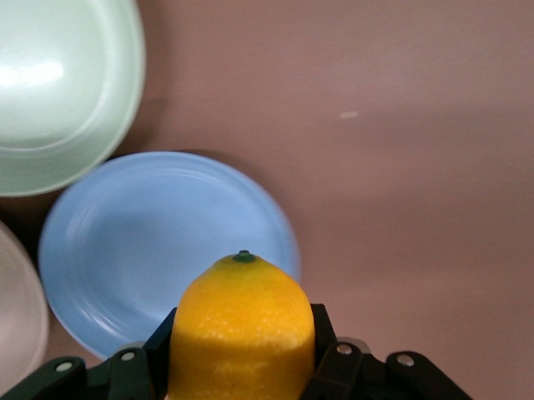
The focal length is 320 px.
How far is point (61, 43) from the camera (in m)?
0.21
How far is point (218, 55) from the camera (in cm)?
23.4
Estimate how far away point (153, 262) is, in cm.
26.5
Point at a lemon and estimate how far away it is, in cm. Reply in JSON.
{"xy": [244, 335], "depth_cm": 10.5}
